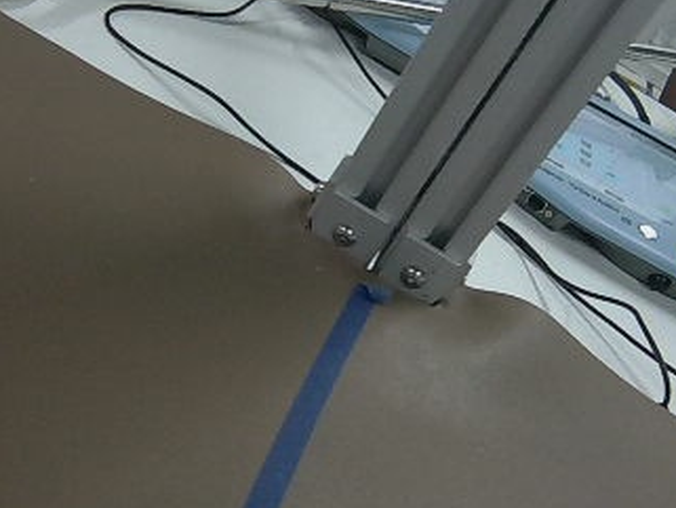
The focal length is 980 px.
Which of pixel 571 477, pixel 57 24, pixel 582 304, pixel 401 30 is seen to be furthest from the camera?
pixel 401 30

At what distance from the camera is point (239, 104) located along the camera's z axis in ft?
2.20

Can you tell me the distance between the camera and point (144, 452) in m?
0.29

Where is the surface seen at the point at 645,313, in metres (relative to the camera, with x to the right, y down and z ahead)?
(0.224, 0.043, 0.717)

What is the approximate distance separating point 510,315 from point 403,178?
84 mm

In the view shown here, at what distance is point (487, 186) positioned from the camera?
374 millimetres

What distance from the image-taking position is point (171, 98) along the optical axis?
64.0cm

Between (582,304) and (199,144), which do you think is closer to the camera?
(199,144)

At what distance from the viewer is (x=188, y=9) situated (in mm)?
737

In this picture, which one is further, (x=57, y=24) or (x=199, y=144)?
(x=57, y=24)

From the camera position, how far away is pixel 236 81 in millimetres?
693

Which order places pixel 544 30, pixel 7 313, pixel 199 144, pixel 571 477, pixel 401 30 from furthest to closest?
pixel 401 30 → pixel 199 144 → pixel 571 477 → pixel 544 30 → pixel 7 313

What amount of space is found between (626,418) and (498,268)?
0.858 feet

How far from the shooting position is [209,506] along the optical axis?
11.38 inches

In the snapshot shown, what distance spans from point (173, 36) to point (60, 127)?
0.33 metres

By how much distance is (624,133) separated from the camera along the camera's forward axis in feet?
2.87

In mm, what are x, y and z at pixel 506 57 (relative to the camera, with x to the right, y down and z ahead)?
(60, -70, 344)

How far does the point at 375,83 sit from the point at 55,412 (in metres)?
0.52

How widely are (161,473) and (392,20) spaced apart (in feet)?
1.92

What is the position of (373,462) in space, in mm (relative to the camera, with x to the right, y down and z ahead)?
(12, 70, 332)

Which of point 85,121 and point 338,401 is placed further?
point 85,121

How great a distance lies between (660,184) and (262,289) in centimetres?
55.6

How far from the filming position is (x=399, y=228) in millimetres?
397
